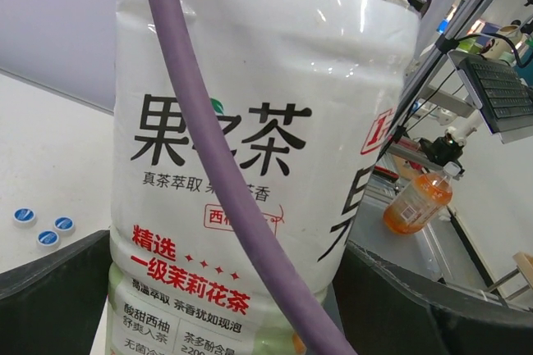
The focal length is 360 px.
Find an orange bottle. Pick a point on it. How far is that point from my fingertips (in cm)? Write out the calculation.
Where the fingertips would meet: at (222, 237), depth: about 14.9 cm
Orange bottle: at (419, 202), depth: about 82.1 cm
Ahead = object depth - fingertip depth = 82.1 - 14.9 = 67.2 cm
Right of the fingertips: about 43.4 cm
Down from the fingertips: about -0.5 cm
Straight-line distance = sqrt(ahead^2 + right^2 + down^2) = sqrt(67.2^2 + 43.4^2 + (-0.5)^2) = 80.0 cm
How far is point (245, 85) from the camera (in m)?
0.089
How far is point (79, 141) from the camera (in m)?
0.702
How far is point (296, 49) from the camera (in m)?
0.085
